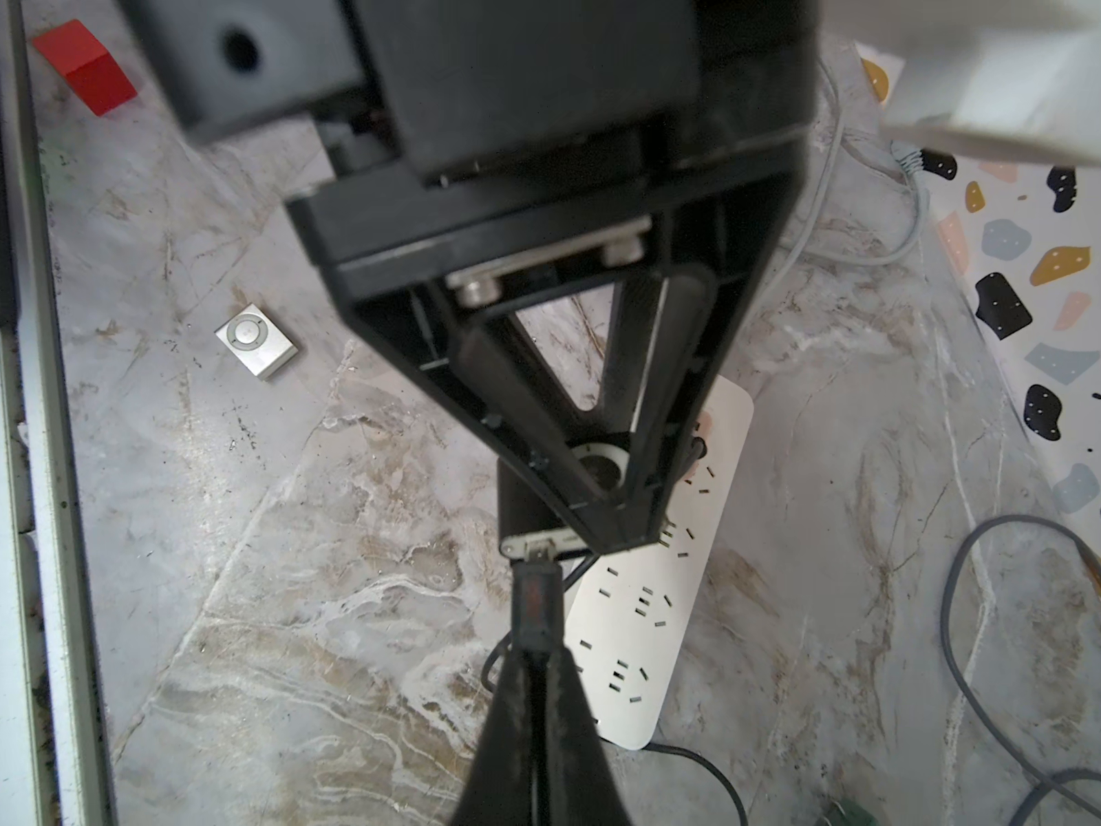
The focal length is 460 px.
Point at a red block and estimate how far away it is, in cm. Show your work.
Position in the image: (84, 65)
Edges: (67, 82), (106, 48)
Span in the image = √((106 − 67)² + (82 − 48)²) = 52 px
Actual span ≈ 3.1 cm
Distance from the camera = focal length × actual span ÷ span in the image = 460 × 3.1 ÷ 52 = 27.4 cm
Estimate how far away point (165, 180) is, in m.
0.308
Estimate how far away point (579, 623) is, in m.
0.274
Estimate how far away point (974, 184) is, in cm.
44.3
